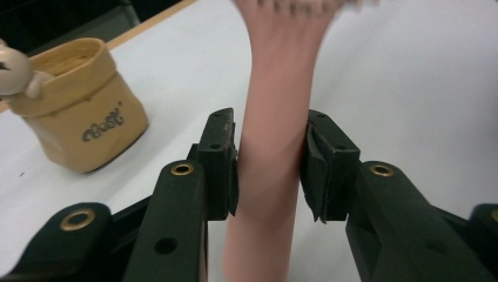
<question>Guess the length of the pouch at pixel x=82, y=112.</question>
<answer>10.0 centimeters</answer>
